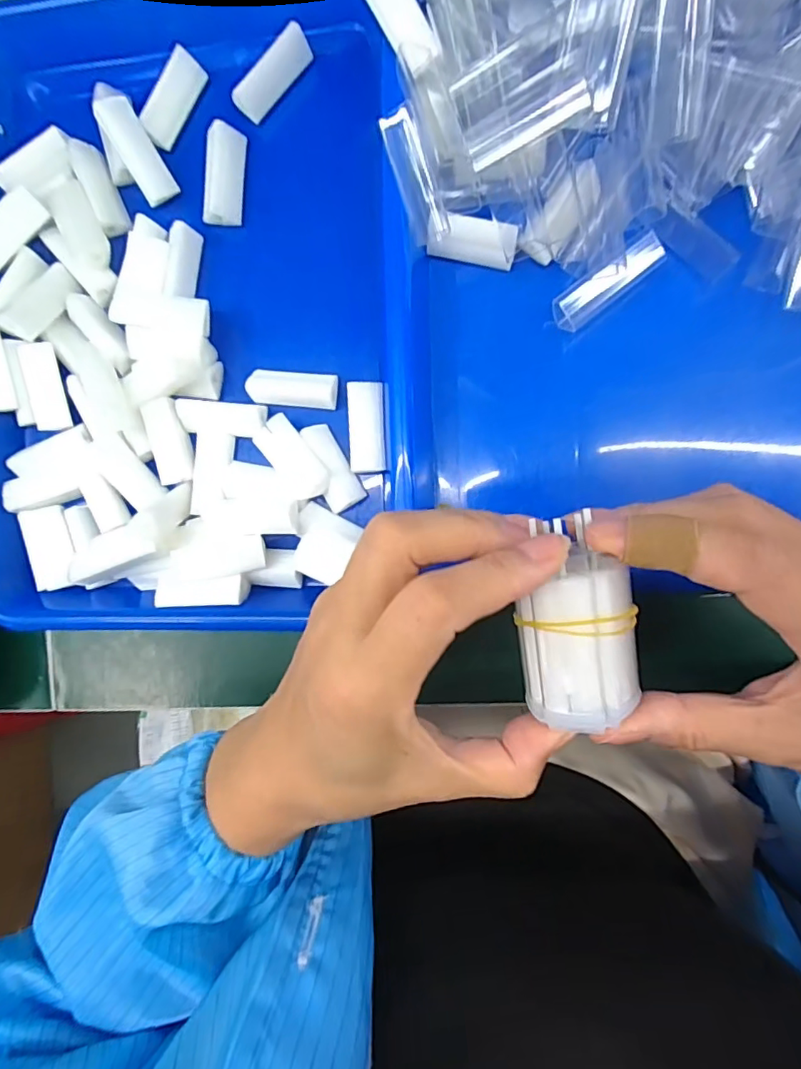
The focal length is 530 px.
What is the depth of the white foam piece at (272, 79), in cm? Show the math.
Edges: (306, 36), (241, 113)
Actual span ≈ 5.3 cm
Span in the image = √((306 − 241)² + (113 − 36)²) = 101 px
Depth = focal length × actual span ÷ span in the image = 530 × 5.3 ÷ 101 = 27.8 cm
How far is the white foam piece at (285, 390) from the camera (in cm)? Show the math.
Edges: (244, 386), (338, 393)
Actual span ≈ 5.0 cm
Span in the image = √((338 − 244)² + (393 − 386)²) = 94 px
Depth = focal length × actual span ÷ span in the image = 530 × 5.0 ÷ 94 = 28.2 cm
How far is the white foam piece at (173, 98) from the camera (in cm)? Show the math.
Edges: (194, 58), (151, 140)
Actual span ≈ 5.0 cm
Span in the image = √((194 − 151)² + (140 − 58)²) = 93 px
Depth = focal length × actual span ÷ span in the image = 530 × 5.0 ÷ 93 = 28.5 cm
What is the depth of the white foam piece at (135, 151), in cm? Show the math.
Edges: (104, 97), (165, 203)
Actual span ≈ 6.4 cm
Span in the image = √((165 − 104)² + (203 − 97)²) = 122 px
Depth = focal length × actual span ÷ span in the image = 530 × 6.4 ÷ 122 = 27.8 cm
